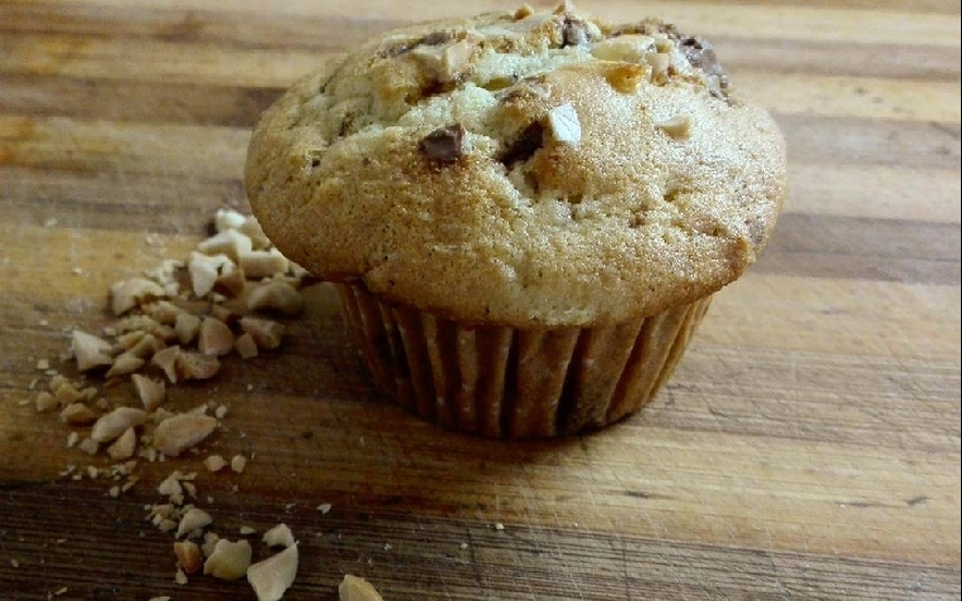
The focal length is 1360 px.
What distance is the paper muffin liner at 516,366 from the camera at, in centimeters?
24.4 cm, roughly.
